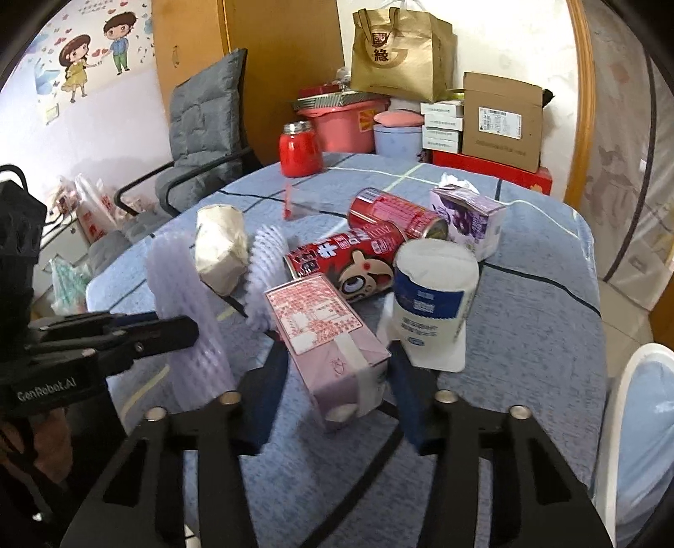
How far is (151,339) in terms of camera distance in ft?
0.349

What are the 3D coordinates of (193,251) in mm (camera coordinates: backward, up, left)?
(-291, 41, 178)

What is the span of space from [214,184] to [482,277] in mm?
578

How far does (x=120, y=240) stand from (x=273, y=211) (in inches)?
21.61

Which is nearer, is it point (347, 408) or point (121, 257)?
point (347, 408)

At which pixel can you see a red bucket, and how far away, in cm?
(341, 122), 73.3 cm

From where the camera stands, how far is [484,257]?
0.216 metres

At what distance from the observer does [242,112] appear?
527 mm

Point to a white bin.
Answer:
[640, 422]

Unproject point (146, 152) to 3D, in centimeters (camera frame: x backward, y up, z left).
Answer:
(-100.6, 71.9, 103.2)

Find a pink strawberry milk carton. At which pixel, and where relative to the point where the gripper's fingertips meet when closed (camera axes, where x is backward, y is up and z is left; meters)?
[333, 337], offset (0.018, 0.013, 0.002)

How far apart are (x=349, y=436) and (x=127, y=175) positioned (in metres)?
1.573

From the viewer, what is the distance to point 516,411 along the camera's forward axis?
61 mm

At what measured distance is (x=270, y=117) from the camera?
2.374 feet

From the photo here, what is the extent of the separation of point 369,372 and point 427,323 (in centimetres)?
4.9

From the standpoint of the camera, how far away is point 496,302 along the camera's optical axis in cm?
17.6

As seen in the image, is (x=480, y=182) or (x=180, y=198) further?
(x=180, y=198)

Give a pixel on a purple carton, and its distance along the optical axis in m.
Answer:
(468, 219), 0.207 m

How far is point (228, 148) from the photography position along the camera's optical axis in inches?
20.92

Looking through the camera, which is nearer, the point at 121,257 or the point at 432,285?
the point at 432,285

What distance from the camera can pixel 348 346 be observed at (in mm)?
107
